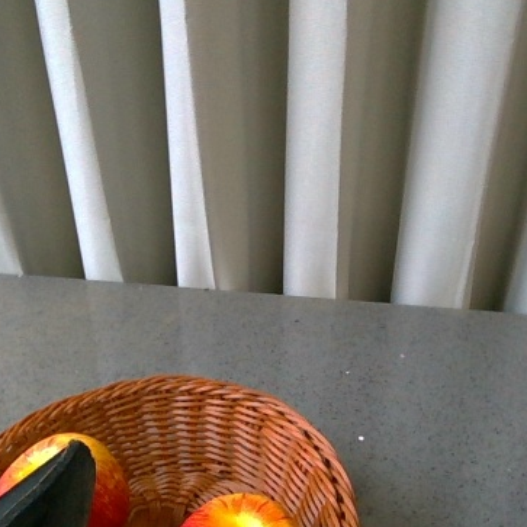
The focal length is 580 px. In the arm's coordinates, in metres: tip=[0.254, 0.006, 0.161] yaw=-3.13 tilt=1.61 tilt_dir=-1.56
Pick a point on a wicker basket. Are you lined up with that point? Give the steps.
Wicker basket: at (192, 440)
Where the gripper would land, going straight down: below the image
Gap right in the image ≈ -0.059 m
Gap up in the image ≈ 0.257 m
Image right, in the arm's axes = (cos(yaw), sin(yaw)) = (cos(-3.13), sin(-3.13)) = (-1.000, -0.012)
Image up, in the arm's axes = (-sin(yaw), cos(yaw)) = (0.012, -1.000)
Move = gap right × image right + gap up × image up = -0.059 × (-1.000, -0.012) + 0.257 × (0.012, -1.000) = (0.062, -0.256) m
Target = tip + move = (0.254, 0.006) + (0.062, -0.256) = (0.316, -0.250) m
Distance to move = √(0.062² + (-0.256)²) = 0.263 m
Lined up (within 0.02 m)? 0.263 ≥ 0.02, so no
